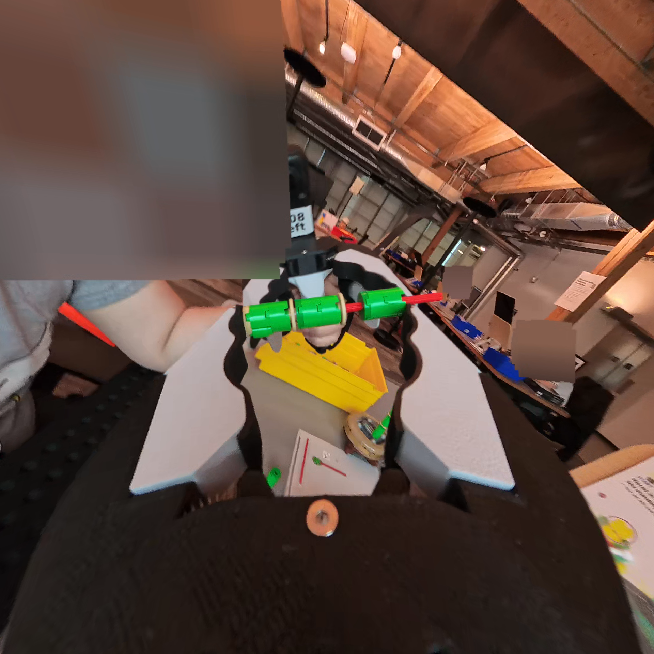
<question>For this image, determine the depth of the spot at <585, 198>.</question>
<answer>4550 millimeters</answer>
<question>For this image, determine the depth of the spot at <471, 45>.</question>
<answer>2140 millimeters</answer>
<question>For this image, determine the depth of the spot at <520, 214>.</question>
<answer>4989 millimeters</answer>
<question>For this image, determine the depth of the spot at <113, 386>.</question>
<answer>378 millimeters</answer>
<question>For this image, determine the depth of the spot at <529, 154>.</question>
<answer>4609 millimeters</answer>
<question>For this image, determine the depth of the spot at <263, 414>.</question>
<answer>504 millimeters</answer>
